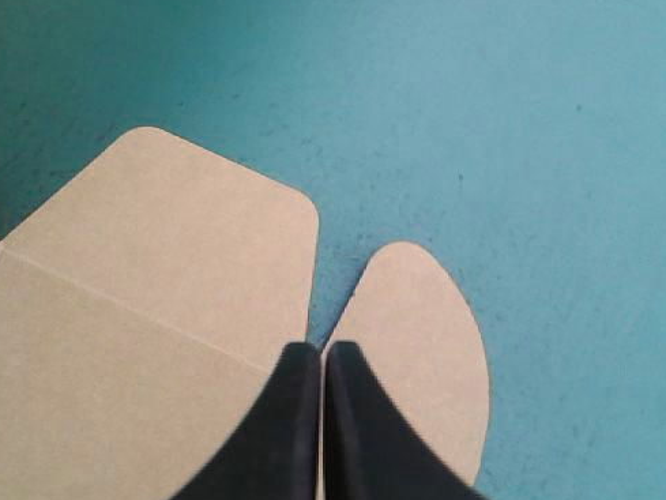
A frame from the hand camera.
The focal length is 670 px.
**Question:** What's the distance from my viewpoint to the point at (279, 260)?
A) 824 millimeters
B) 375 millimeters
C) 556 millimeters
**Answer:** B)

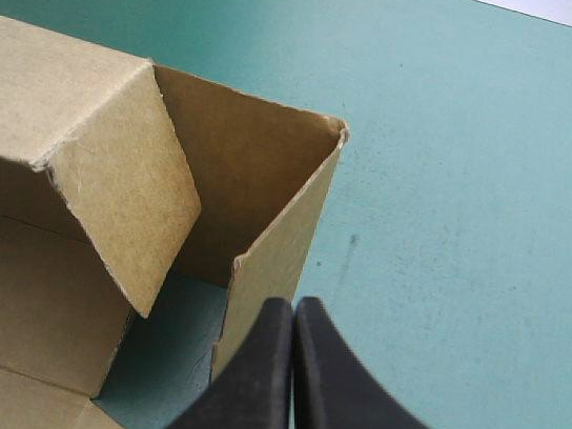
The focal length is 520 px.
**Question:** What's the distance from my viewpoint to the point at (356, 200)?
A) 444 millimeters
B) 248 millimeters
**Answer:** A)

